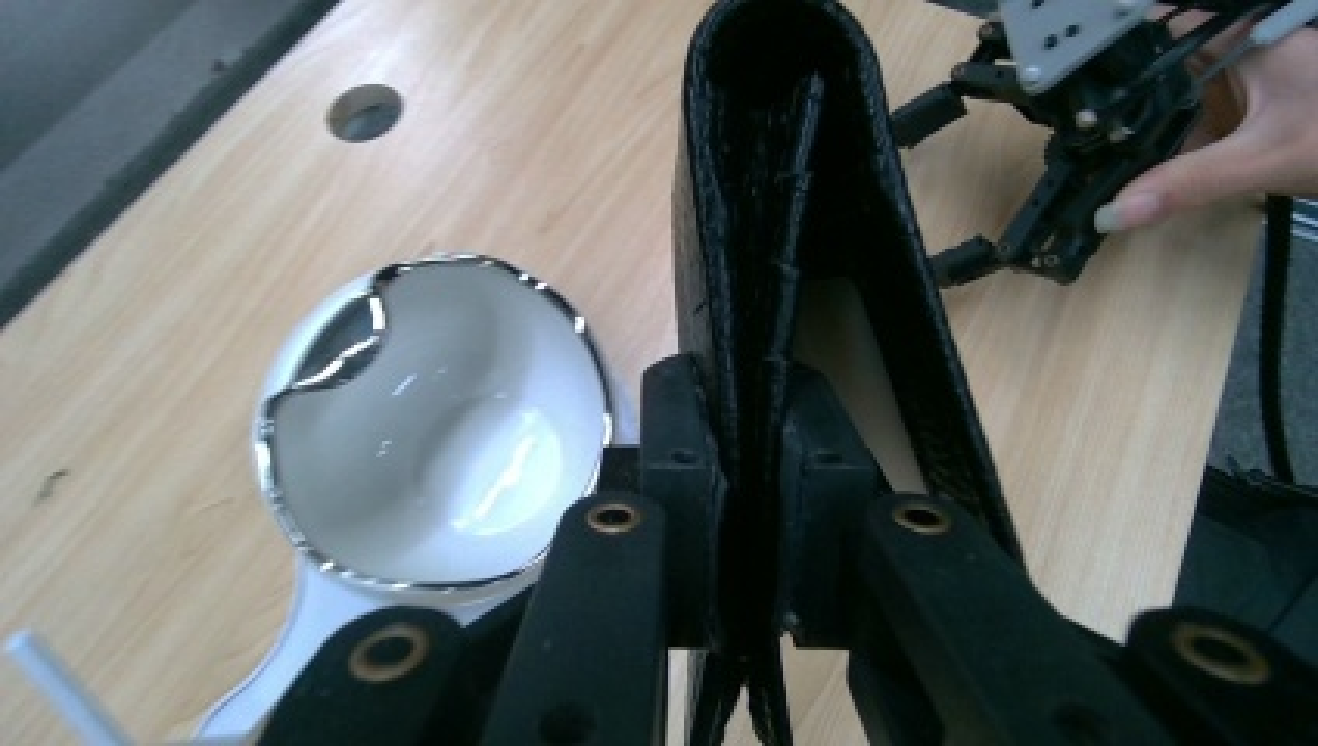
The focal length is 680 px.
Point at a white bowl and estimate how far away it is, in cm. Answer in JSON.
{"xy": [436, 414], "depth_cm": 32.1}
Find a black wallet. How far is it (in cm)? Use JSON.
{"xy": [794, 212], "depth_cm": 9.2}
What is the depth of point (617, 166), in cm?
40.5
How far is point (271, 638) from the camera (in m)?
0.30
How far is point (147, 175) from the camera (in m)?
1.16
